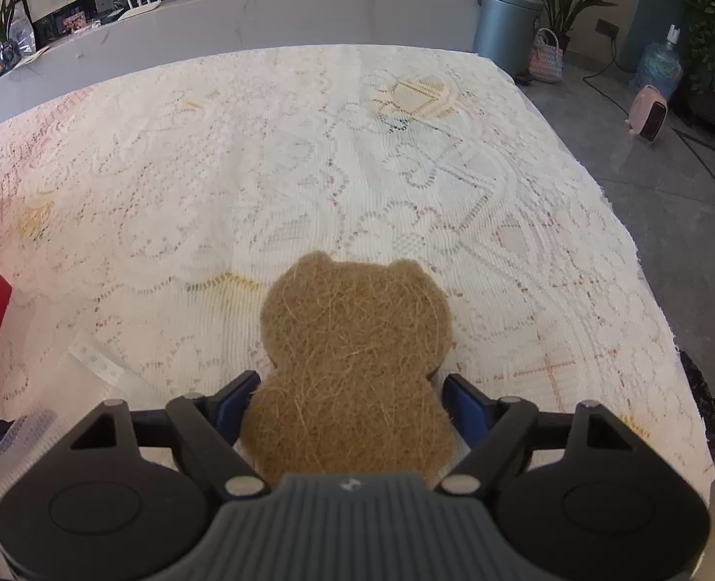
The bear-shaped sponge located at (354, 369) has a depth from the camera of 4.5 inches.
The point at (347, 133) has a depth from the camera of 10.1 inches.
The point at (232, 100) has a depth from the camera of 11.2 inches.
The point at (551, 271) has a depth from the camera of 7.5 inches.
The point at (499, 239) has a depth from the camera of 7.9 inches.
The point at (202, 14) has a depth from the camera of 41.8 inches.
